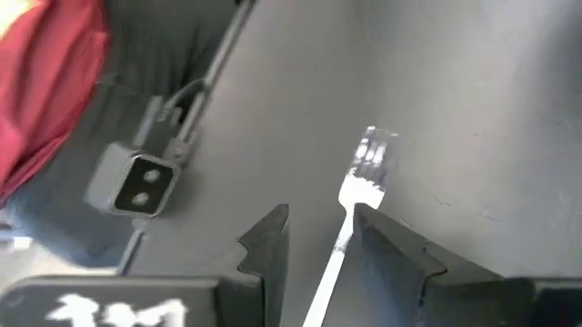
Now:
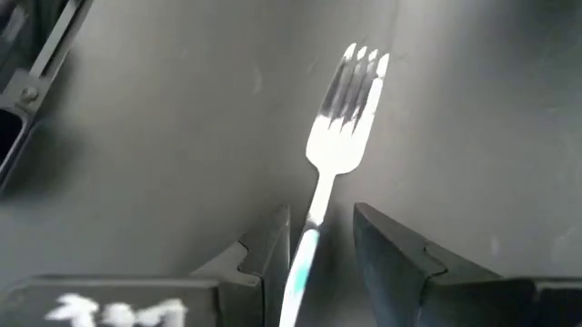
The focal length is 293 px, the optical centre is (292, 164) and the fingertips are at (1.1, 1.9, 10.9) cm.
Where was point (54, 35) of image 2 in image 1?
[190, 116]
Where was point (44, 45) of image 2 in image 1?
[184, 122]
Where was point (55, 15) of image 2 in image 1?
[190, 105]
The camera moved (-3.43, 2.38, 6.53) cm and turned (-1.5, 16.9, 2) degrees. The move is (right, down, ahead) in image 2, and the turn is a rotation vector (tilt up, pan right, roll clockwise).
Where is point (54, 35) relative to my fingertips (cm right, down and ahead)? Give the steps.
In image 1: (190, 116)
Lens distortion: small
Corrected for the turn = (190, 116) rotated by (1.5, -16.9, -2) degrees = (75, 105)
Disparity in y = 105 - 35 = 70 px
Pixels from centre = 105 - 164 = -59 px
Depth = (focal length * move down - pixels from centre * move ahead) / disparity = (293 * 2.38 - (-59) * 6.53) / 70 = (697.34 - (-385.27)) / 70 = 1082.61 / 70 = 15.5 cm
Right of the camera ≈ -12.8 cm
Down from the camera ≈ -6.9 cm
Offset = (right, down, depth) - fingertips = (-12.8, -6.9, 15.5) - (1.1, 1.9, 10.9) = (-13.9, -8.8, 4.6) cm
Between the fingers? no
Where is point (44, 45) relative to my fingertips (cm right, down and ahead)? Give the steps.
In image 1: (184, 122)
Lens distortion: small
Corrected for the turn = (184, 122) rotated by (1.5, -16.9, -2) degrees = (67, 112)
Disparity in y = 112 - 45 = 67 px
Pixels from centre = 112 - 164 = -52 px
Depth = (focal length * move down - pixels from centre * move ahead) / disparity = (293 * 2.38 - (-52) * 6.53) / 67 = (697.34 - (-339.56)) / 67 = 1036.9 / 67 = 15.5 cm
Right of the camera ≈ -13.4 cm
Down from the camera ≈ -6.4 cm
Offset = (right, down, depth) - fingertips = (-13.4, -6.4, 15.5) - (1.1, 1.9, 10.9) = (-14.5, -8.3, 4.6) cm
Between the fingers? no
